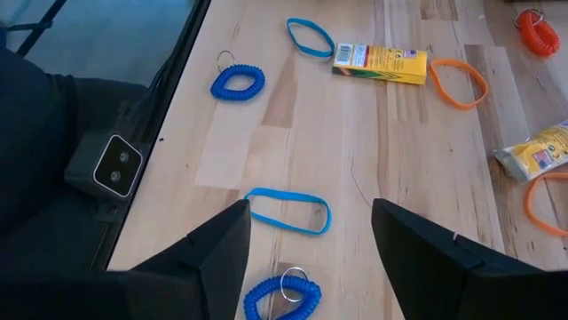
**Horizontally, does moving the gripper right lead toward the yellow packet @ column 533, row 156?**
Yes.

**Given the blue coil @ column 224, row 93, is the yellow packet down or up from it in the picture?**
Down.

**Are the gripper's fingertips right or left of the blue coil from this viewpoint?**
Right.

